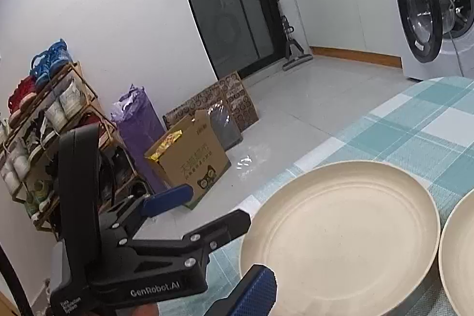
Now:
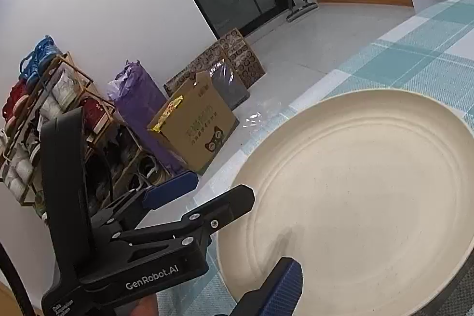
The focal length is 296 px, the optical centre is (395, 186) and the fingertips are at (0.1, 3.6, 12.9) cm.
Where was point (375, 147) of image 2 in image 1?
[362, 204]
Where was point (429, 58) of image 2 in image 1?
[408, 135]
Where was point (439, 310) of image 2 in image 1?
out of view
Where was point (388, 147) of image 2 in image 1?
[372, 205]
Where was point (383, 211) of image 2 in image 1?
[366, 251]
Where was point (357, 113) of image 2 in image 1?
[349, 177]
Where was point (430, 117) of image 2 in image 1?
[404, 185]
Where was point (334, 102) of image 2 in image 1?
[332, 167]
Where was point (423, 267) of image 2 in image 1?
[393, 289]
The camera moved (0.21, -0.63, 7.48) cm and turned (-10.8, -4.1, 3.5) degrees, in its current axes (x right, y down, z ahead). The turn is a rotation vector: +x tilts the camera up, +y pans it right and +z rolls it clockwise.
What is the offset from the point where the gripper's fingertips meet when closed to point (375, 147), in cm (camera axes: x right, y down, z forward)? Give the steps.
Same point in image 1: (362, 204)
Lens distortion: small
Corrected for the turn = (362, 204) rotated by (10.8, 4.1, -3.5) degrees = (383, 149)
Disparity in x = 383 - 375 = 8 px, too small to triangulate
Estimated depth: about 21.7 cm
Right of the camera = (x - centre x) * depth / focal length = (375 - 395) * 21.7 / 296 = -1.5 cm
Down from the camera = (y - centre y) * depth / focal length = (147 - 186) * 21.7 / 296 = -2.9 cm
Offset = (right, down, depth) - fingertips = (-1.5, -2.9, 21.7) - (0.1, 3.6, 12.9) = (-1.6, -6.5, 8.8) cm
If I closed now, would that point be between the fingertips? no
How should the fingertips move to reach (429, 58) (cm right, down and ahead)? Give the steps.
Same point in image 1: (408, 135)
Lens distortion: too large to triangulate
Estimated depth: about 27.6 cm
Right of the camera: about 3.4 cm
Down from the camera: about -12.9 cm
Offset = (right, down, depth) - fingertips = (3.4, -12.9, 27.6) - (0.1, 3.6, 12.9) = (3.3, -16.5, 14.7) cm
If I closed now, would that point be between the fingertips? no
